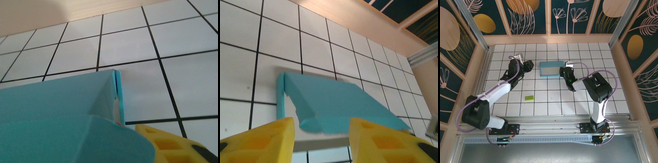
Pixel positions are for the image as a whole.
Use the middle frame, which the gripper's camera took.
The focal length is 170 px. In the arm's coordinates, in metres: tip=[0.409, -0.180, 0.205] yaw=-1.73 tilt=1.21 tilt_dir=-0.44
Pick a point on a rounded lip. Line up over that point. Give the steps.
Rounded lip: pixel (311, 120)
Spot straight below the gripper: (231, 162)
Error right in the image ≈ 0.052 m
Error up in the image ≈ 0.037 m
Image right, in the arm's axes = (cos(yaw), sin(yaw)) = (cos(-1.73), sin(-1.73)) = (-0.159, -0.987)
Image up, in the arm's axes = (-sin(yaw), cos(yaw)) = (0.987, -0.159)
Move = error right × image right + error up × image up = 0.052 × (-0.159, -0.987) + 0.037 × (0.987, -0.159) = (0.028, -0.057) m
New position = tip + move = (0.409, -0.180) + (0.028, -0.057) = (0.437, -0.237) m
Length of the move = √(0.028² + (-0.057)²) = 0.064 m
Already lined up (within 0.02 m)? 0.064 ≥ 0.02, so no
